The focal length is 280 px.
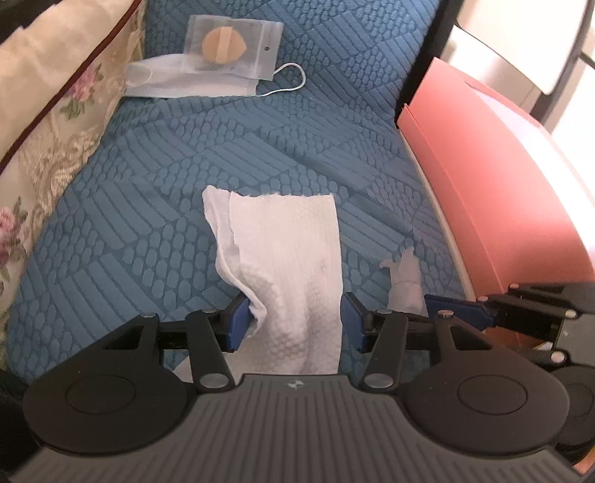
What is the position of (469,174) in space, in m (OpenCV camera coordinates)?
(0.176, -0.061, 0.243)

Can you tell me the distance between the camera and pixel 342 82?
1.094 feet

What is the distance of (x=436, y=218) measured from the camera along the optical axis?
0.266 metres

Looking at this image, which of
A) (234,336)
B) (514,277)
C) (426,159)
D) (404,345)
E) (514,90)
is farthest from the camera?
(514,90)

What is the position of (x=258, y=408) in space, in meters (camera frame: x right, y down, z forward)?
(-0.009, 0.038, 0.051)

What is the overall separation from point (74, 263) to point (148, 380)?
0.482ft

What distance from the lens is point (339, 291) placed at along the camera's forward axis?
177 mm

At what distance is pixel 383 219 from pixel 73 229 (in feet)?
0.840

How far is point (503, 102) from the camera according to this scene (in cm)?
32.5

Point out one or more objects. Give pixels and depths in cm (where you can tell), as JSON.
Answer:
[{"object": "pink box", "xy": [491, 178], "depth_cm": 21.5}, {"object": "face mask", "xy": [186, 80], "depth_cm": 27.0}, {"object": "bagged beige puff", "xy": [223, 46], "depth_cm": 26.7}, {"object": "white paper towel", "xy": [286, 268], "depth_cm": 17.4}, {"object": "floral pillow", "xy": [45, 112]}, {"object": "blue quilted cushion", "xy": [186, 156], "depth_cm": 22.3}]

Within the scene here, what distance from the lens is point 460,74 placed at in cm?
29.2

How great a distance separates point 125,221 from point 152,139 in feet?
0.316

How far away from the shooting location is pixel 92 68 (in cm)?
17.1

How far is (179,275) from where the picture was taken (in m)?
0.163

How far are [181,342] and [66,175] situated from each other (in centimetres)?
19.7

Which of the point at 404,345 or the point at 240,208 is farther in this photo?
the point at 240,208

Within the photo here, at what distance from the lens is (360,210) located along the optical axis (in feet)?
0.779

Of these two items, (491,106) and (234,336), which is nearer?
(234,336)
